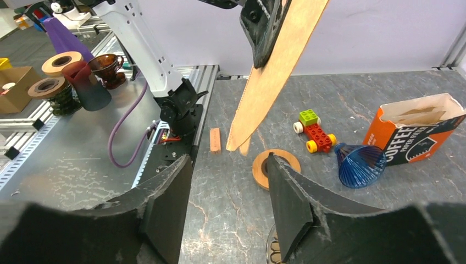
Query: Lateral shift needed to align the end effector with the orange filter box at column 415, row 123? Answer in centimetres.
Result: 32.2 cm to the right
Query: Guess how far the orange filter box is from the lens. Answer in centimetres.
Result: ~41.1 cm
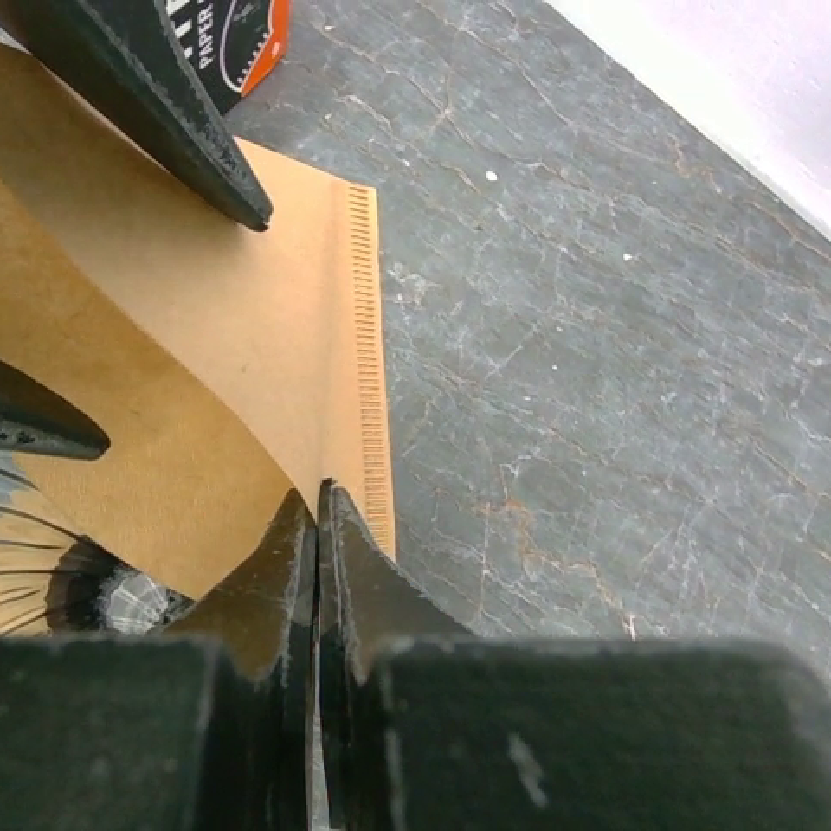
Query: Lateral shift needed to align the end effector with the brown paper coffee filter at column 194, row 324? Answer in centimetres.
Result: 2.1 cm to the left
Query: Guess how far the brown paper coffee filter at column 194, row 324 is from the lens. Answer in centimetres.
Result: ~13.0 cm
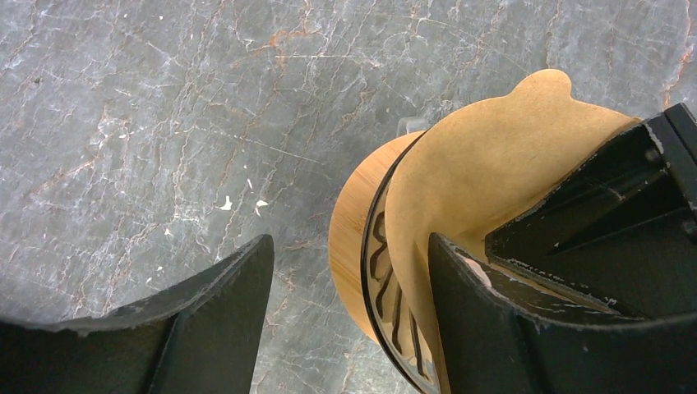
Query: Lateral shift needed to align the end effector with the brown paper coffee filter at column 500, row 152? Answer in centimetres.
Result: 5.3 cm to the right
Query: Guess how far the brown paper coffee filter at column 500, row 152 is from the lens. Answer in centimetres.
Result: ~12.4 cm
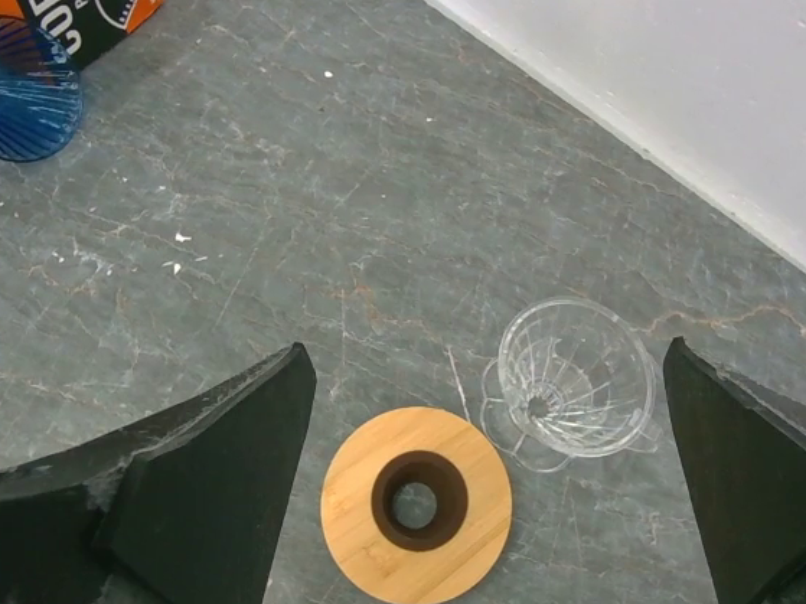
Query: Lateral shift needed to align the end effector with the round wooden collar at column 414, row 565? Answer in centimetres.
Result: 4.6 cm to the left
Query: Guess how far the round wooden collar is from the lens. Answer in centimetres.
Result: ~37.1 cm
